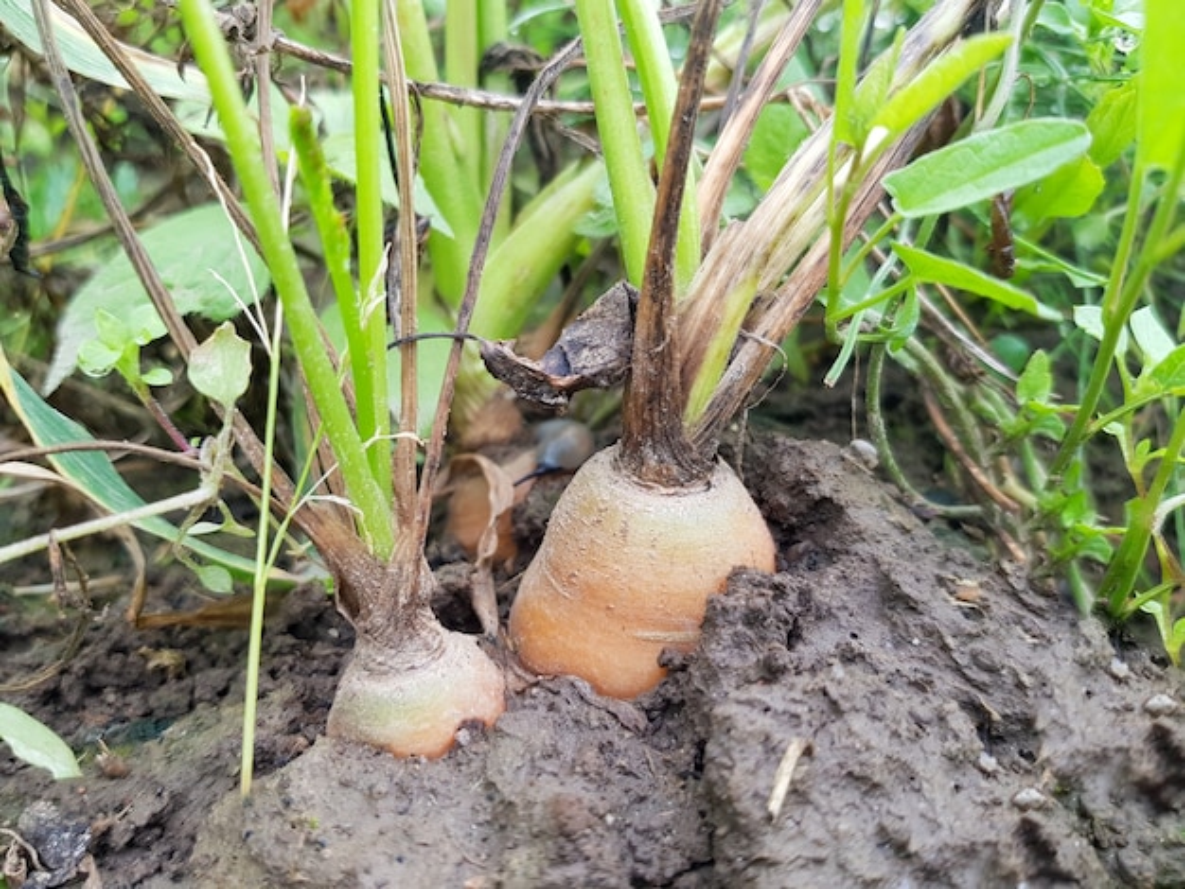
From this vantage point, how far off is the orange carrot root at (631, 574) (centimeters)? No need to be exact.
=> 28 cm
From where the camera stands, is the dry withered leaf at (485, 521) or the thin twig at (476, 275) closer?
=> The thin twig
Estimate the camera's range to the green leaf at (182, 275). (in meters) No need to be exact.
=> 0.32 m
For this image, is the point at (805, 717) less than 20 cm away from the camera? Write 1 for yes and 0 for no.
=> 0
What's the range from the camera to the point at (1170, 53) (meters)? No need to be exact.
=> 0.22 m
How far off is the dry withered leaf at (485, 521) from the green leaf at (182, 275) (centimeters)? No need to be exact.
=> 8 cm
